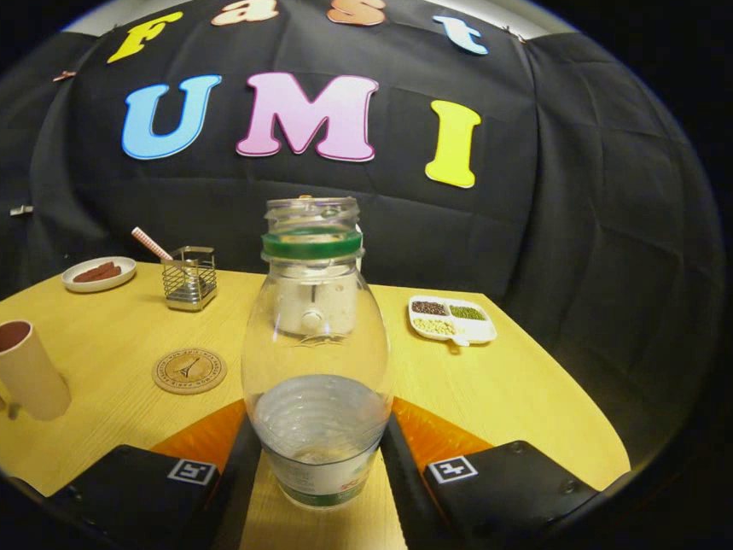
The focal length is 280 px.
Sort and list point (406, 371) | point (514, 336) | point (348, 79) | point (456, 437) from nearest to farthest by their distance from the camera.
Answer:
point (456, 437), point (406, 371), point (514, 336), point (348, 79)

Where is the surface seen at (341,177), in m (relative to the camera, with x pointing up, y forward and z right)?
(0.276, 0.649, -0.054)

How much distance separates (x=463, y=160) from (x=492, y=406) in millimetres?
689

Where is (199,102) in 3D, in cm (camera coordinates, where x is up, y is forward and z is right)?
(55.0, 51.0, -41.9)

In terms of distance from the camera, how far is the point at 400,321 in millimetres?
475

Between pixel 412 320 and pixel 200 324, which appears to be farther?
pixel 412 320

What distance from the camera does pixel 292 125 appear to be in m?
0.585

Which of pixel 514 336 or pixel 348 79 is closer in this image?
pixel 514 336

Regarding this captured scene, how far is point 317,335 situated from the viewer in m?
0.084

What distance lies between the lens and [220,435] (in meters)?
0.085

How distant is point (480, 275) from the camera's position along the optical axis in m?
0.805

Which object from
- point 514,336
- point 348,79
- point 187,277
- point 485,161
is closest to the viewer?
point 187,277

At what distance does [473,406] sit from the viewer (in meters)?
0.269

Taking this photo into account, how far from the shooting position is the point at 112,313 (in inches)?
12.69

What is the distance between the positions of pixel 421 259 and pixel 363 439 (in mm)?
687

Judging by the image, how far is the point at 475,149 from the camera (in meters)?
0.686

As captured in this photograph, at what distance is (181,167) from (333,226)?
0.736m

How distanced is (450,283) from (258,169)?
24.72 inches

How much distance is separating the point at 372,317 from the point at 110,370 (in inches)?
12.88

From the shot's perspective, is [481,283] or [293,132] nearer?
[293,132]

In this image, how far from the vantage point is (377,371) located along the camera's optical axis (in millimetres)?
95

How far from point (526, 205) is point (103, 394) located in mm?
1067

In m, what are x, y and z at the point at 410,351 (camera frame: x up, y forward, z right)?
(-0.122, 0.380, 0.064)
